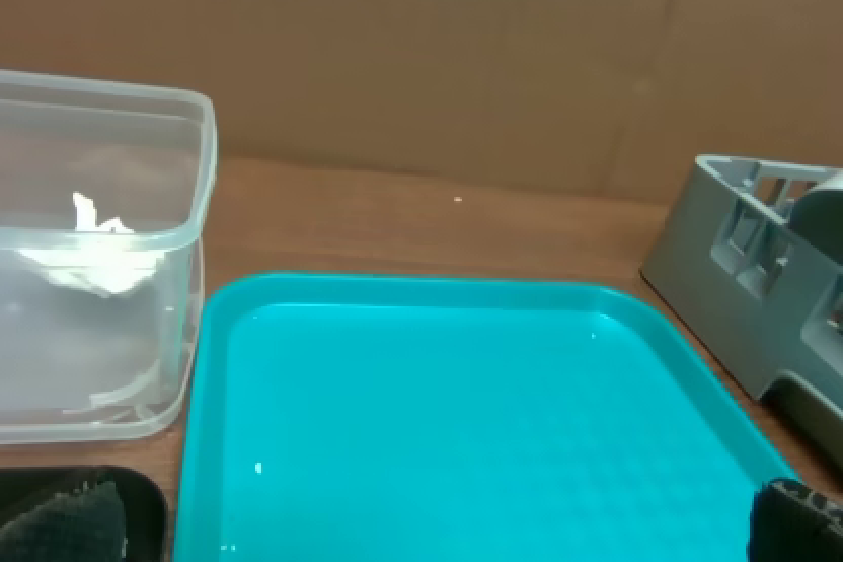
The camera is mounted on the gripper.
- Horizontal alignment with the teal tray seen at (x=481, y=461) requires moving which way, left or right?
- Right.
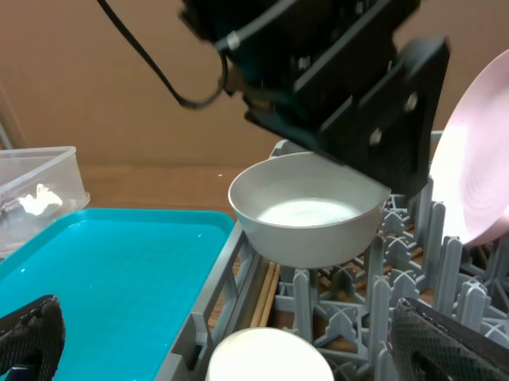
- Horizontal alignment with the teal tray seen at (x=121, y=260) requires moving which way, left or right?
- Left.
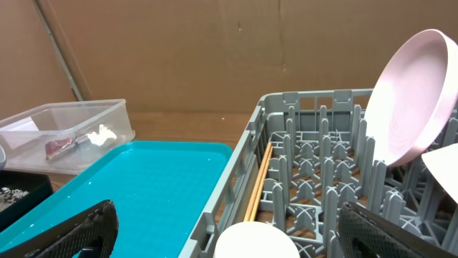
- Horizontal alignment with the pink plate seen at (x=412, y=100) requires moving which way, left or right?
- Right.
